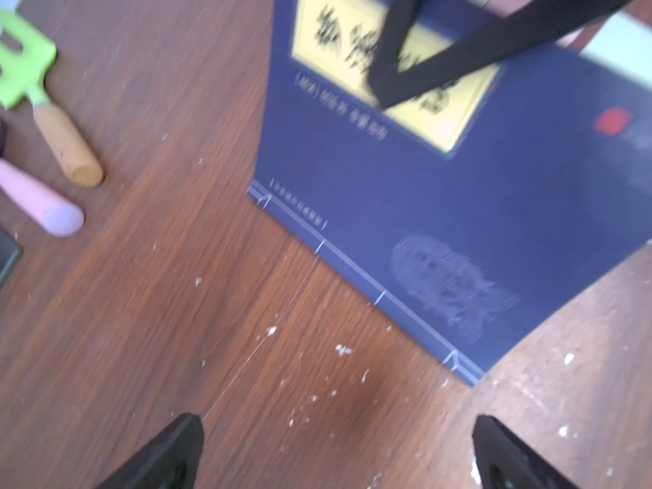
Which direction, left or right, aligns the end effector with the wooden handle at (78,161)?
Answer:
Left
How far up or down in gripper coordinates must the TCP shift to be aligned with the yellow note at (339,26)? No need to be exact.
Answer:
12 centimeters up
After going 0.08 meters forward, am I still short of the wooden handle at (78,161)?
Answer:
Yes
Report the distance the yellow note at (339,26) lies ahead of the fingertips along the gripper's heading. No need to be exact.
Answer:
Approx. 9 centimeters
